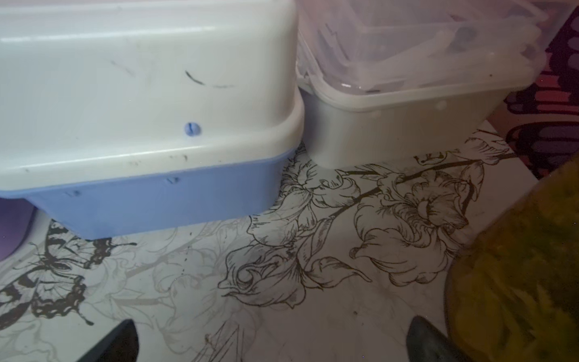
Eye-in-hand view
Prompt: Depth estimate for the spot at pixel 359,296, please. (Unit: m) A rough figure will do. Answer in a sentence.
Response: The camera sees the spot at pixel 359,296 at a depth of 0.17 m.

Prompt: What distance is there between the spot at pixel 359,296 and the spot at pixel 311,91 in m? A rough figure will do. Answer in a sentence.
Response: From the spot at pixel 359,296 to the spot at pixel 311,91 it is 0.12 m.

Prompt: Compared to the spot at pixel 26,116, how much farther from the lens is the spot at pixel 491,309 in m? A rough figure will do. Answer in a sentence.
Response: How much farther the spot at pixel 491,309 is than the spot at pixel 26,116 from the camera: 0.06 m.

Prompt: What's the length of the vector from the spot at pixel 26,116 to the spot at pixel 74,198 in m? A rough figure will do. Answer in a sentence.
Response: Taking depth into account, the spot at pixel 26,116 and the spot at pixel 74,198 are 0.05 m apart.

